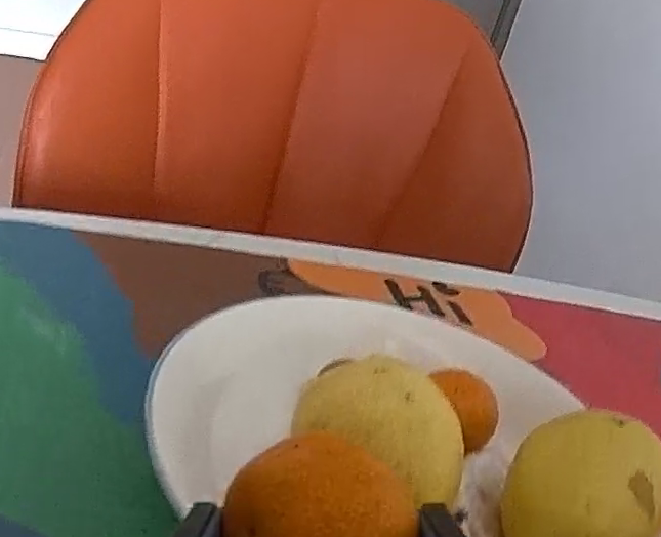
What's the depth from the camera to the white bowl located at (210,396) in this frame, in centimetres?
28.3cm
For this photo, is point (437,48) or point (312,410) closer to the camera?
point (312,410)
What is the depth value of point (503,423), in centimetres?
32.9cm
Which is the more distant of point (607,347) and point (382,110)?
point (382,110)
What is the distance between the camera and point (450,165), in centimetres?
71.8cm
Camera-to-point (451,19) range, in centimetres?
73.6cm
